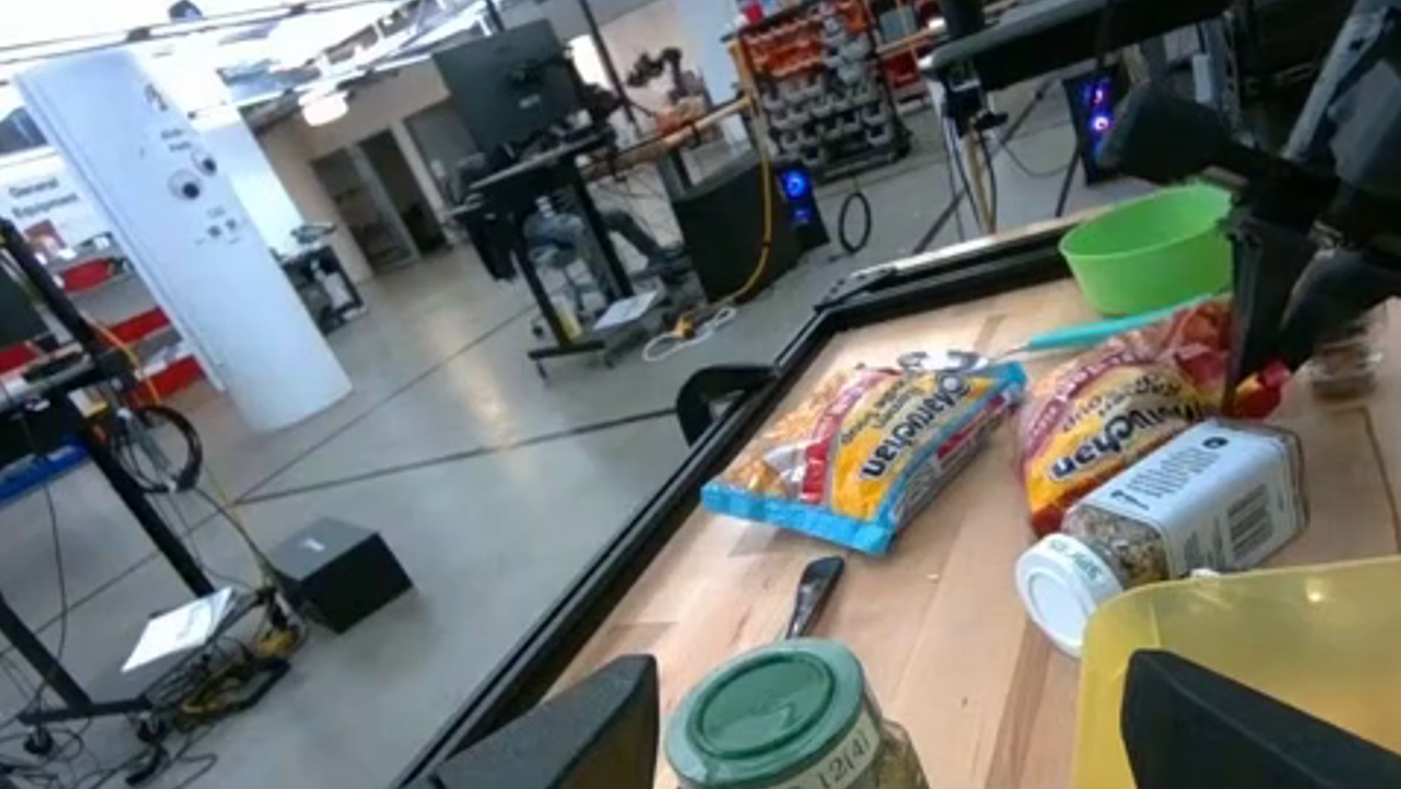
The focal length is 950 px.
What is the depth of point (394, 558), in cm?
315.9
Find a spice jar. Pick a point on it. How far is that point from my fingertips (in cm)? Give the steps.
Where the fingertips would meet: at (893, 691), depth ≈ 11.0 cm
Spice jar: at (1203, 505), depth ≈ 32.1 cm
Forward = object depth - fingertip depth = 32.1 - 11.0 = 21.1 cm
Right of the fingertips ≈ 12.5 cm
Down from the fingertips ≈ -2.6 cm
Total distance = √(forward² + right² + down²) = √(21.1² + 12.5² + (-2.6)²) = 24.7 cm
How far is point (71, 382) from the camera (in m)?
2.754
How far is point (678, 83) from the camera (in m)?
4.704
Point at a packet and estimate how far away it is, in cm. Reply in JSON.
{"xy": [860, 456], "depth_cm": 46.0}
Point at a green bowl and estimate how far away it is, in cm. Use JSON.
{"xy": [1121, 271], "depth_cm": 57.3}
